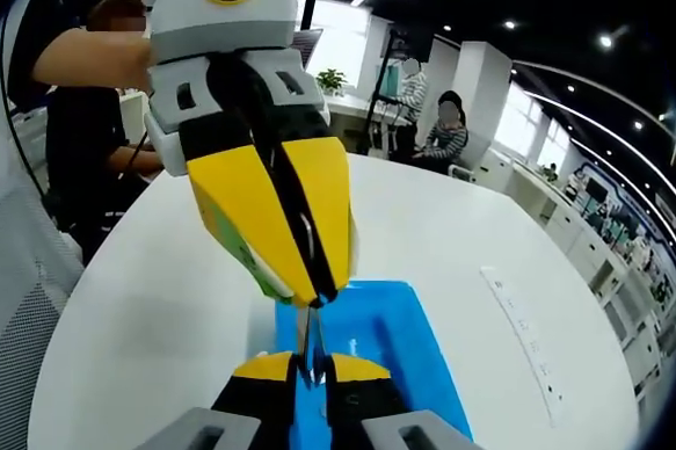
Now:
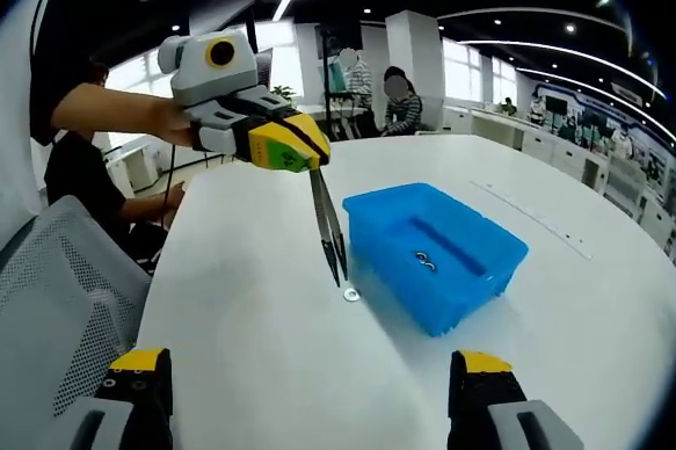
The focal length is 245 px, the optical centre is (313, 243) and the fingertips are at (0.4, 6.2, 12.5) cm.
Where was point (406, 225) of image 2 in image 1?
[366, 325]
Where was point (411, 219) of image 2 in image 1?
[375, 319]
